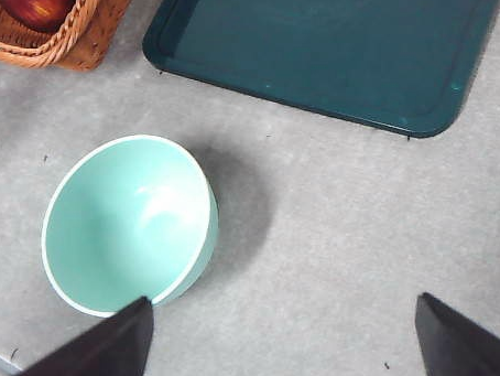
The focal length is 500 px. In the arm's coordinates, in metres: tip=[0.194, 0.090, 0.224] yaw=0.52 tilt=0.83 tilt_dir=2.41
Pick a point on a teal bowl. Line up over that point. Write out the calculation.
Teal bowl: pixel (129, 225)
Going straight down, the gripper lands at: (388, 367)
Gap right in the image ≈ -0.185 m
Gap up in the image ≈ 0.101 m
Image right, in the arm's axes = (cos(yaw), sin(yaw)) = (cos(0.52), sin(0.52)) = (0.868, 0.497)
Image up, in the arm's axes = (-sin(yaw), cos(yaw)) = (-0.497, 0.868)
Move = gap right * image right + gap up * image up = -0.185 * (0.868, 0.497) + 0.101 * (-0.497, 0.868) = (-0.211, -0.004) m
Target = tip + move = (0.194, 0.090) + (-0.211, -0.004) = (-0.017, 0.086) m
Length of the move = sqrt((-0.211)^2 + (-0.004)^2) = 0.211 m
Already lined up (within 0.02 m)? 0.211 >= 0.02, so no
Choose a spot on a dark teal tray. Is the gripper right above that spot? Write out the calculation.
Dark teal tray: pixel (359, 24)
Going straight down, the gripper lands at: (388, 367)
Gap right in the image ≈ -0.002 m
Gap up in the image ≈ 0.246 m
Image right, in the arm's axes = (cos(yaw), sin(yaw)) = (cos(0.52), sin(0.52)) = (0.868, 0.497)
Image up, in the arm's axes = (-sin(yaw), cos(yaw)) = (-0.497, 0.868)
Move = gap right * image right + gap up * image up = -0.002 * (0.868, 0.497) + 0.246 * (-0.497, 0.868) = (-0.124, 0.213) m
Target = tip + move = (0.194, 0.090) + (-0.124, 0.213) = (0.070, 0.303) m
Length of the move = sqrt((-0.124)^2 + 0.213^2) = 0.246 m
Lined up (within 0.02 m)? 0.246 >= 0.02, so no
